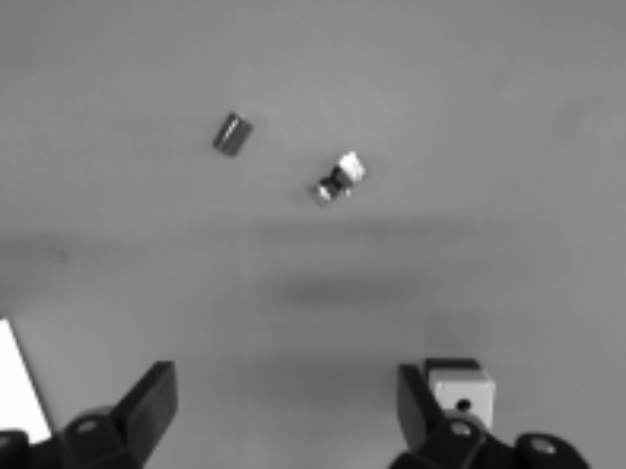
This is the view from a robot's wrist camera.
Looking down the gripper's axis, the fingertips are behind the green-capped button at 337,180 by thirty-four centimetres.
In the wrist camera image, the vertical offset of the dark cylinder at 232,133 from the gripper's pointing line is fifteen centimetres up.
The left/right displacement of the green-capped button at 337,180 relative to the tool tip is four centimetres right.
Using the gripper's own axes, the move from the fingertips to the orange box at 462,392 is twenty-one centimetres right, nineteen centimetres down and thirty-two centimetres forward.
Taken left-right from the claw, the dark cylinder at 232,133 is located nine centimetres left.
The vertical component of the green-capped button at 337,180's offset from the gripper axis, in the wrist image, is nine centimetres up.
